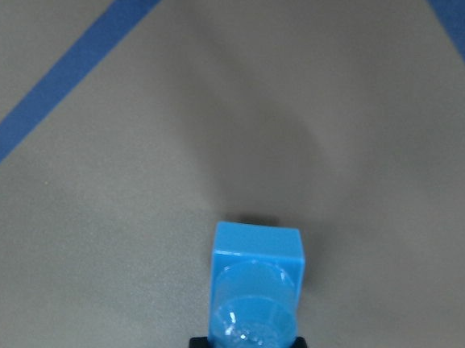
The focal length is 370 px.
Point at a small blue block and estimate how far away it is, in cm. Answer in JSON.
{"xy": [257, 259], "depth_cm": 13.5}
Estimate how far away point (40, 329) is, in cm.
19.0
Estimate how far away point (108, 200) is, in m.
0.156
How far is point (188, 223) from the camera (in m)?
0.158
